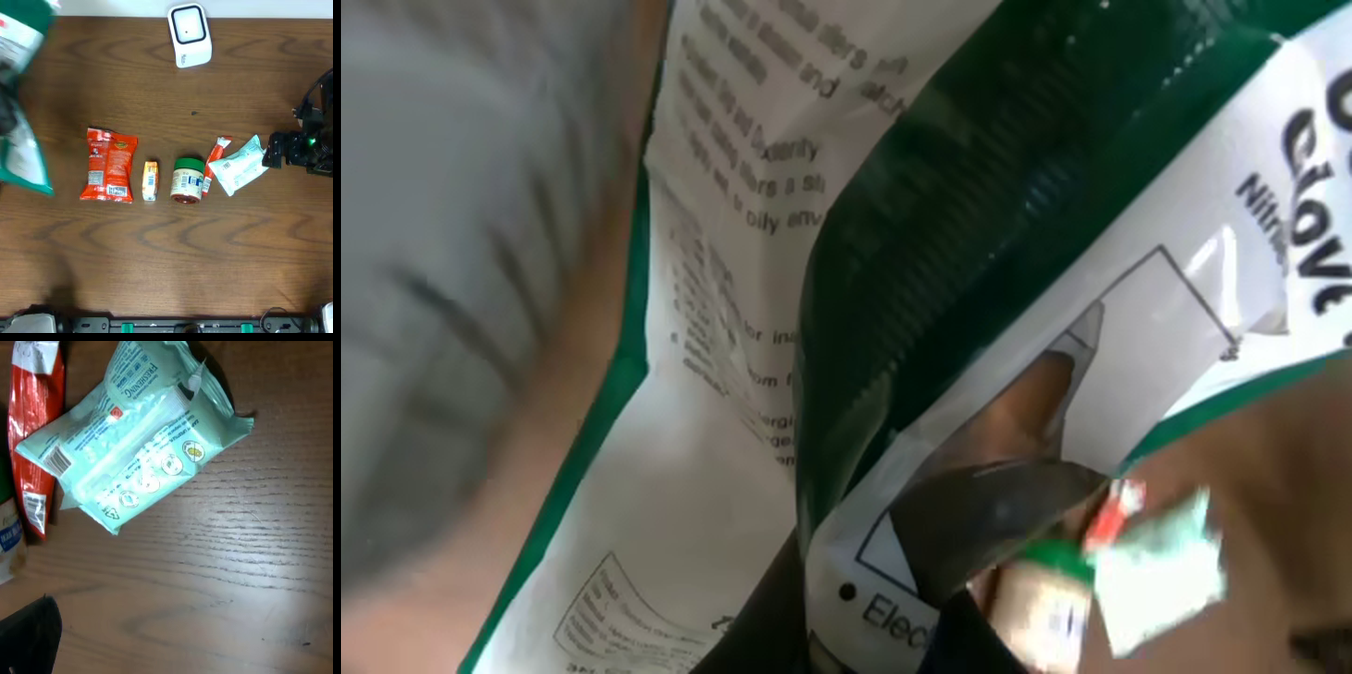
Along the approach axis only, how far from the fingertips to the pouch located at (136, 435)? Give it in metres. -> 0.081
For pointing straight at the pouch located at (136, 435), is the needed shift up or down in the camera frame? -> up
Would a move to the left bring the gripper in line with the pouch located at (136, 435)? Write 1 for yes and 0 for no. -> 1
